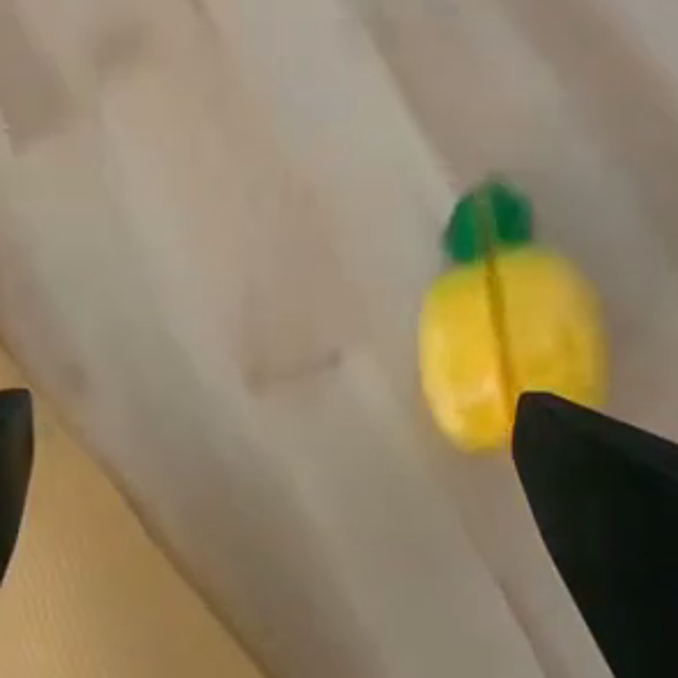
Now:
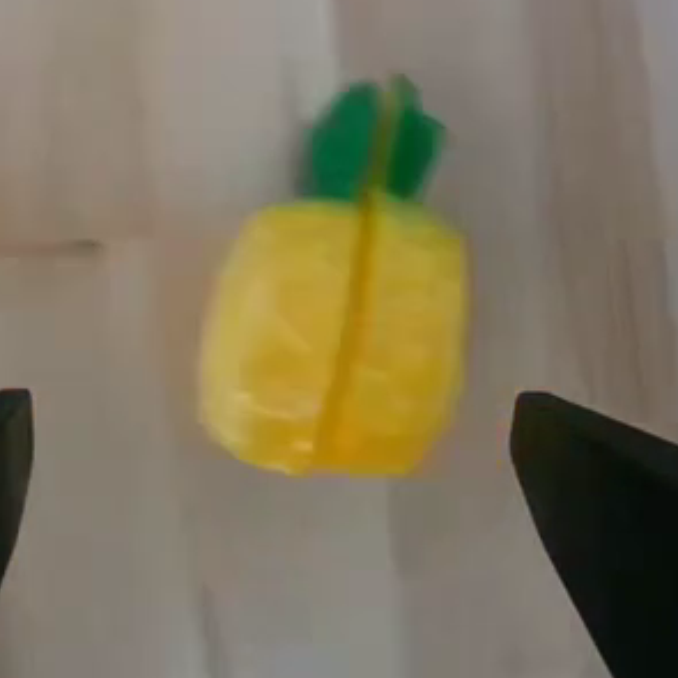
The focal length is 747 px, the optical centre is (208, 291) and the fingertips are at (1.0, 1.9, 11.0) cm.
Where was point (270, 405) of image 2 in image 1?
[467, 393]
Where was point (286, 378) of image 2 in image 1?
[471, 375]
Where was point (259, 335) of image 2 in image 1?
[448, 352]
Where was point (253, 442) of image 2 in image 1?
[470, 423]
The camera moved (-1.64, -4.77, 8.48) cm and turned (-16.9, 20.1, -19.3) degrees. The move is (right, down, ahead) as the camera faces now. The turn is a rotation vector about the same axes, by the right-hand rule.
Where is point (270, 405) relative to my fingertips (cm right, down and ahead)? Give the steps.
In image 1: (467, 393)
Lens distortion: small
Without the rotation = (467, 393) rotated by (16.9, -20.1, 19.3) degrees = (189, 206)
Shift in y = 206 − 405 = -199 px
Pixels from centre = 206 − 291 = -85 px
Depth = (focal length × move down − pixels from centre × move ahead) / shift = (747 × (-4.77) − (-85) × 8.48) / (-199) = (-3563.19 − (-720.8)) / (-199) = -2842.39 / (-199) = 14.3 cm
Right of the camera = (x − centre x) × depth / focal length = (270 − 208) × 14.3 / 747 = 1.2 cm
Down from the camera = (y − centre y) × depth / focal length = (405 − 291) × 14.3 / 747 = 2.2 cm
From the fingertips = (right, down, depth) − fingertips = (1.2, 2.2, 14.3) − (1.0, 1.9, 11.0) = (0.2, 0.3, 3.3) cm
Would the fingertips close on that exact spot? no
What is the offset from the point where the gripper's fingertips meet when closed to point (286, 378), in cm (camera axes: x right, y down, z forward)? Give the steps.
In image 1: (471, 375)
Lens distortion: small
Without the rotation = (471, 375) rotated by (16.9, -20.1, 19.3) degrees = (198, 191)
Shift in y = 191 − 378 = -187 px
Pixels from centre = 191 − 291 = -100 px
Depth = (focal length × move down − pixels from centre × move ahead) / shift = (747 × (-4.77) − (-100) × 8.48) / (-187) = (-3563.19 − (-848)) / (-187) = -2715.19 / (-187) = 14.5 cm
Right of the camera = (x − centre x) × depth / focal length = (286 − 208) × 14.5 / 747 = 1.5 cm
Down from the camera = (y − centre y) × depth / focal length = (378 − 291) × 14.5 / 747 = 1.7 cm
From the fingertips = (right, down, depth) − fingertips = (1.5, 1.7, 14.5) − (1.0, 1.9, 11.0) = (0.5, -0.2, 3.5) cm
Would the fingertips close on that exact spot? no
